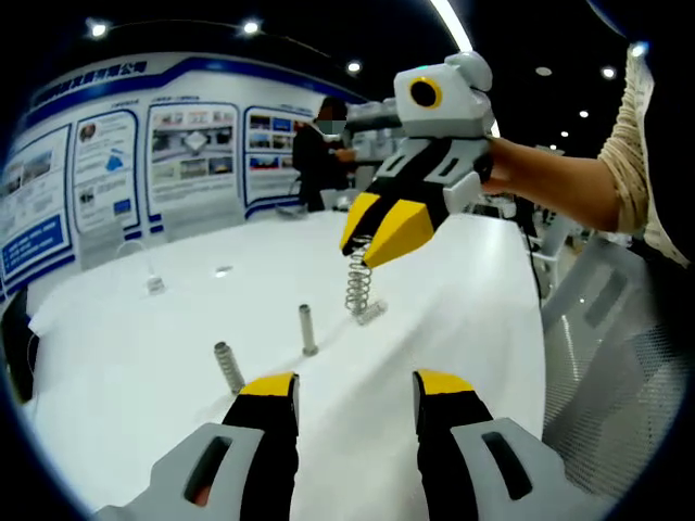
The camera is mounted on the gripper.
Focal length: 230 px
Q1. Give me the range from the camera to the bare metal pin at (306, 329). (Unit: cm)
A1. 22.0 cm

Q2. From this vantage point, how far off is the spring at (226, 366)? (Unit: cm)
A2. 15.5 cm

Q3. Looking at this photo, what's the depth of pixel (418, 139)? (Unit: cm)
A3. 17.8 cm

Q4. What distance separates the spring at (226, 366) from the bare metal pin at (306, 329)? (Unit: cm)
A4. 8.9 cm

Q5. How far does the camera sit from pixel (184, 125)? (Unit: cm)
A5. 135.4 cm

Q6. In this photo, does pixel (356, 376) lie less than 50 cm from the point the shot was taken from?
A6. yes

